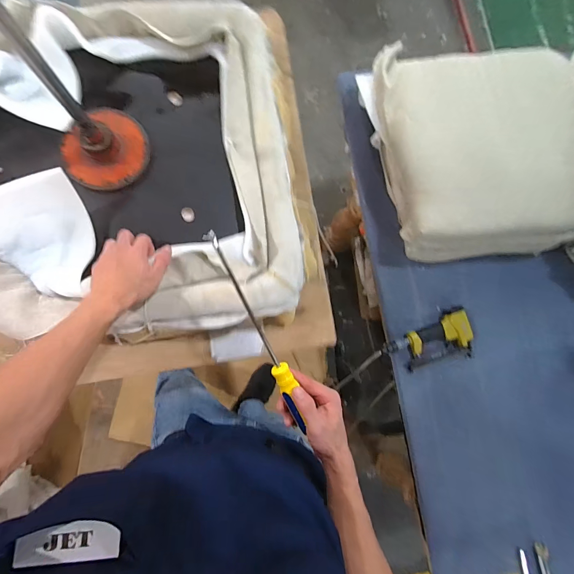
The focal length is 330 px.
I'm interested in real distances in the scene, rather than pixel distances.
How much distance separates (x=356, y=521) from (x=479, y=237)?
724 millimetres

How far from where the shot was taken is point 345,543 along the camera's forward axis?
1.305ft

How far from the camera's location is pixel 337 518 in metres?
0.413

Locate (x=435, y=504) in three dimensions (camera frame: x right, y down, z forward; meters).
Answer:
(0.407, 0.602, 0.904)

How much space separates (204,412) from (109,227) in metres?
0.403

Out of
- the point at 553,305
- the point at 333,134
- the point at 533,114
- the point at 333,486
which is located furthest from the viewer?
the point at 333,134

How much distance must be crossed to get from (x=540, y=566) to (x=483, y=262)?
0.816 m

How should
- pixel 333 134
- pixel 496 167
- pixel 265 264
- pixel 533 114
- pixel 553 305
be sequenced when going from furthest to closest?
1. pixel 333 134
2. pixel 553 305
3. pixel 533 114
4. pixel 496 167
5. pixel 265 264

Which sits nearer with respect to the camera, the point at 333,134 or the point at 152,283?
the point at 152,283

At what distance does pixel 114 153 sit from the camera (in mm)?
525

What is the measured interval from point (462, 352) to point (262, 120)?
0.776 meters

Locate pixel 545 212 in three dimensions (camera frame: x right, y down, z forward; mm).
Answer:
(621, -177, 808)

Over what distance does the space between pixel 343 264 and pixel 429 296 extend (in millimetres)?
753

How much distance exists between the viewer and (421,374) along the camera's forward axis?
0.901 meters

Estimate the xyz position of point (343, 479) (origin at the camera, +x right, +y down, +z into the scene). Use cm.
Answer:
(7.2, 25.0, 42.0)

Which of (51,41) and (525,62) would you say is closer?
(51,41)

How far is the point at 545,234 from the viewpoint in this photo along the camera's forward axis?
0.882 meters

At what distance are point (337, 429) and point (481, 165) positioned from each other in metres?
0.672

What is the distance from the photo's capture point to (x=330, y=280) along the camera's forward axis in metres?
1.669

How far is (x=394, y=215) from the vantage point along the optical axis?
959 millimetres

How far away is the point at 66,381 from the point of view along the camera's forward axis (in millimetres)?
354

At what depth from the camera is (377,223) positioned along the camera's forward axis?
975 mm
